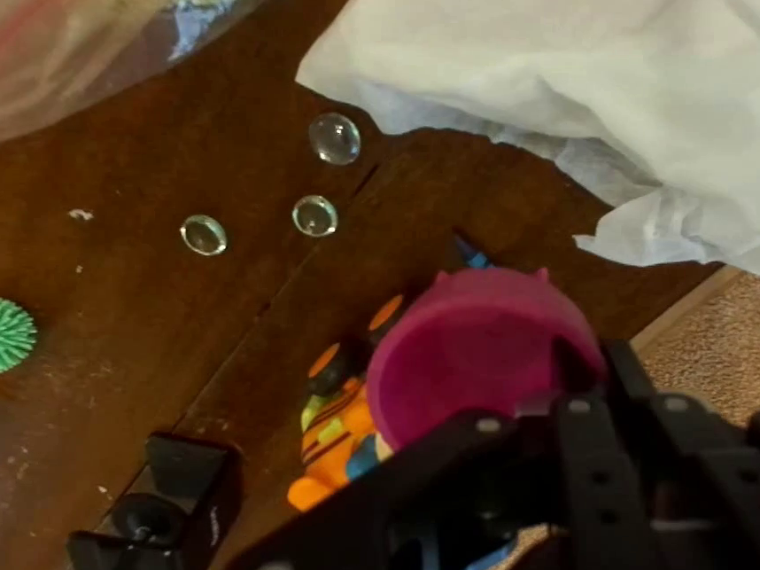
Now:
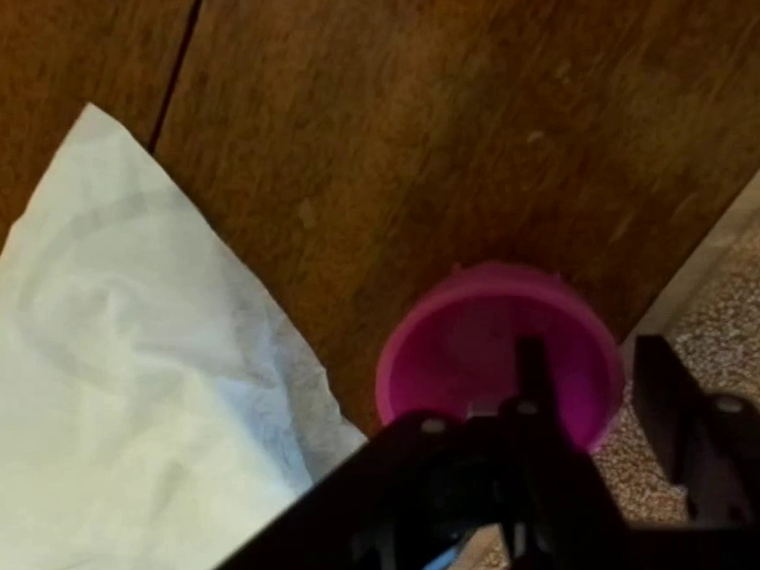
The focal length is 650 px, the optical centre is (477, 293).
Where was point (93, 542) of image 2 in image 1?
[591, 42]
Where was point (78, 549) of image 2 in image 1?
[576, 45]
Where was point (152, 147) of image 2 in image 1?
out of view
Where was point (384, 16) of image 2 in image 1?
out of view
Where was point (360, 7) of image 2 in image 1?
out of view
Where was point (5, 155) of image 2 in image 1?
out of view
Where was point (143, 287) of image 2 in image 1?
out of view
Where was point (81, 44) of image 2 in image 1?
out of view
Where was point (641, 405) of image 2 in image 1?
on the gripper
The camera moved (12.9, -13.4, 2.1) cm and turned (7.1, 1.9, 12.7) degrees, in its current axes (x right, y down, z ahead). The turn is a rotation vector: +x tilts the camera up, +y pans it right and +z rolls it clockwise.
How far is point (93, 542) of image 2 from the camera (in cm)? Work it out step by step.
Same point in image 1: (591, 42)
Lens distortion: small
With the camera's turn undone = (591, 42) rotated by (-7.1, -1.9, -12.7) degrees = (518, 115)
Disparity in y = 115 − 542 = -427 px
Pixels from centre = 115 − 293 = -178 px
Depth = (focal length × move down − pixels from centre × move ahead) ÷ disparity = (650 × (-13.4) − (-178) × 2.1) ÷ (-427) = (-8710 − (-373.8)) ÷ (-427) = -8336.2 ÷ (-427) = 19.5 cm
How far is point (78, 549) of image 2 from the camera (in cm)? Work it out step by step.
Same point in image 1: (576, 45)
Lens distortion: small
With the camera's turn undone = (576, 45) rotated by (-7.1, -1.9, -12.7) degrees = (505, 121)
Disparity in y = 121 − 549 = -428 px
Pixels from centre = 121 − 293 = -172 px
Depth = (focal length × move down − pixels from centre × move ahead) ÷ disparity = (650 × (-13.4) − (-172) × 2.1) ÷ (-428) = (-8710 − (-361.2)) ÷ (-428) = -8348.8 ÷ (-428) = 19.5 cm
